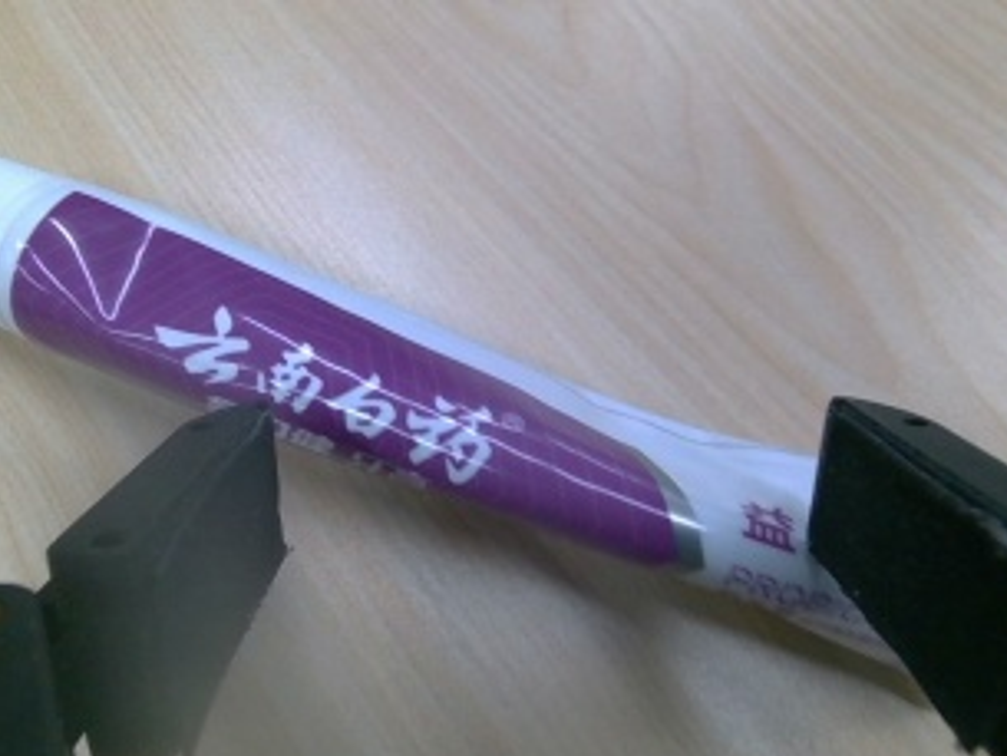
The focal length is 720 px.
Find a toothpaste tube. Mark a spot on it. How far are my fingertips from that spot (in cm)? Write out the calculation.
Where the fingertips would meet: pixel (537, 450), depth ≈ 11.2 cm
Toothpaste tube: pixel (133, 288), depth ≈ 11.3 cm
Ahead = object depth - fingertip depth = 11.3 - 11.2 = 0.1 cm
Right of the fingertips ≈ -6.4 cm
Down from the fingertips ≈ -2.6 cm
Distance = √(ahead² + right² + down²) = √(0.1² + (-6.4)² + (-2.6)²) = 6.9 cm
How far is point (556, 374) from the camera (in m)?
0.141
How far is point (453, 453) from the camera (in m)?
0.109
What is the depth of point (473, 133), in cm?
15.9
